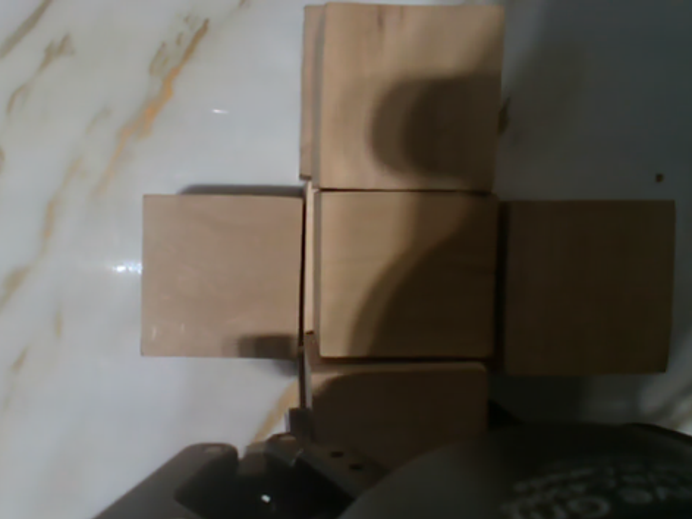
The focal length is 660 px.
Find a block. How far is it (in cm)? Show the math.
Location: (587, 291)
Endpoints: (588, 201), (588, 374)
Size in pixels = 374 - 201 = 173 px
True size ~ 5.0 cm
Depth = focal length * true size / size in pixels = 660 * 5.0 / 173 = 19.1 cm
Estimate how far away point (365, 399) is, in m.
0.176
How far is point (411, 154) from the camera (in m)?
0.184
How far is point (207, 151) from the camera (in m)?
0.291
